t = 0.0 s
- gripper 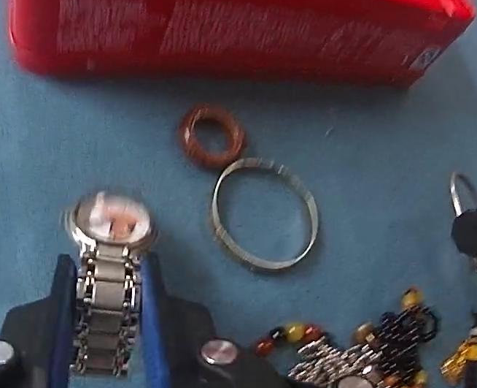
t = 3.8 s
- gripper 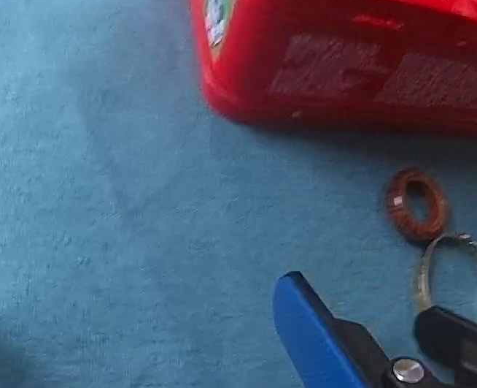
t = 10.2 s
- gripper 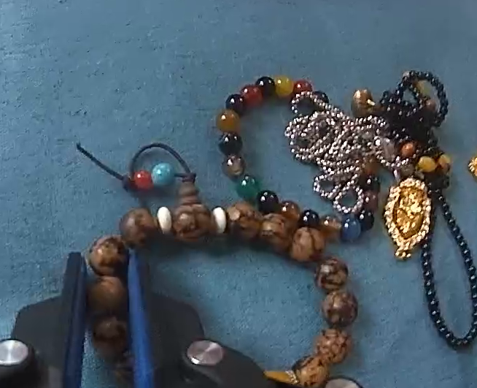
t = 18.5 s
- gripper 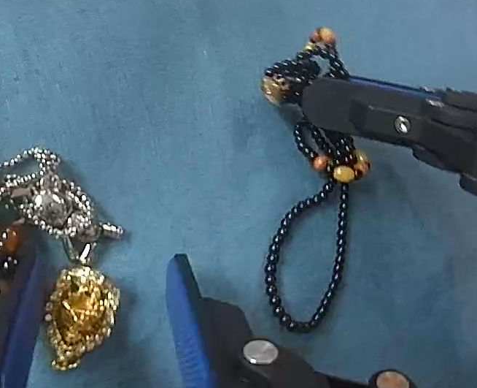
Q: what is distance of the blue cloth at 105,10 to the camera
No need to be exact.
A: 15 centimetres
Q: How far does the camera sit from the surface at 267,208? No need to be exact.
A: 16 centimetres
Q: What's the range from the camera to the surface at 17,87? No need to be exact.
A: 12 centimetres
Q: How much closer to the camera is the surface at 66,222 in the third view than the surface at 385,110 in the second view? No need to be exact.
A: 4 centimetres
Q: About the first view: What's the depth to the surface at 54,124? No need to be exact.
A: 15 centimetres
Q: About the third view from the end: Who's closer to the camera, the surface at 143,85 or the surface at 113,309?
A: the surface at 113,309
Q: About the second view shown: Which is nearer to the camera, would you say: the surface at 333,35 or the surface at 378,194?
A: the surface at 333,35
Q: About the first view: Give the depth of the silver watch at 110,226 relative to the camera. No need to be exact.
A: 12 centimetres
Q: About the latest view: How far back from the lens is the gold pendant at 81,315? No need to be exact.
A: 11 centimetres
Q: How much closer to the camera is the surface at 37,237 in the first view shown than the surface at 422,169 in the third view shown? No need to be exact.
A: 4 centimetres
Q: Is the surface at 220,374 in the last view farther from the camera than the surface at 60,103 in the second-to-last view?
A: no
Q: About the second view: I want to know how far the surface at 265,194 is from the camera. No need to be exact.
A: 15 centimetres
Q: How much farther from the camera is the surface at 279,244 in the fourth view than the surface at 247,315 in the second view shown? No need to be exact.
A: 2 centimetres
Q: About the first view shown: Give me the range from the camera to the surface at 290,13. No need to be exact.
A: 16 centimetres
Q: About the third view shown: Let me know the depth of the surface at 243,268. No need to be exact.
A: 14 centimetres
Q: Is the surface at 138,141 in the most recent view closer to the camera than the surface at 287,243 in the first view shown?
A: yes
